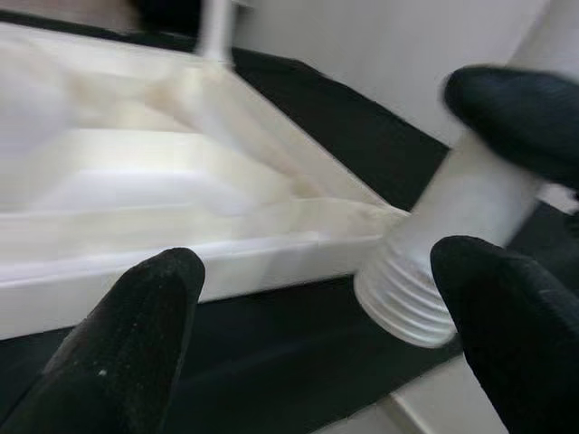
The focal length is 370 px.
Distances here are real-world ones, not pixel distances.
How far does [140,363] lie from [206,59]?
62.1 centimetres

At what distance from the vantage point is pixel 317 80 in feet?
2.79

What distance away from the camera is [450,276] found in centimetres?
9.1

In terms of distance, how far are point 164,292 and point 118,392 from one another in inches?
0.80

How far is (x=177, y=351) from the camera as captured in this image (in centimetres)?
7.9

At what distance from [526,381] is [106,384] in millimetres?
71

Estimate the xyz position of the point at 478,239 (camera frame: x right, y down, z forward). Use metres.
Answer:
(0.047, 0.006, 0.094)

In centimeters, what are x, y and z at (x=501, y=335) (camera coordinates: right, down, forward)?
(4.2, 2.4, 7.3)

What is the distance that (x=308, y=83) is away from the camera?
82.4cm

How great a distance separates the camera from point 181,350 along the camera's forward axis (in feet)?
0.27

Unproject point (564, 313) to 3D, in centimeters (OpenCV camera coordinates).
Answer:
(4.6, 1.6, 6.2)

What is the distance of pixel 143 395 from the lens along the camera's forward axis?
6.3 centimetres

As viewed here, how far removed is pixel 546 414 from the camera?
6.2cm

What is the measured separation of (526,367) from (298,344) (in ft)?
0.53

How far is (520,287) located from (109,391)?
73 millimetres

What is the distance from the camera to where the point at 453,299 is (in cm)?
8.8

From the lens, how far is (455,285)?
8.7cm
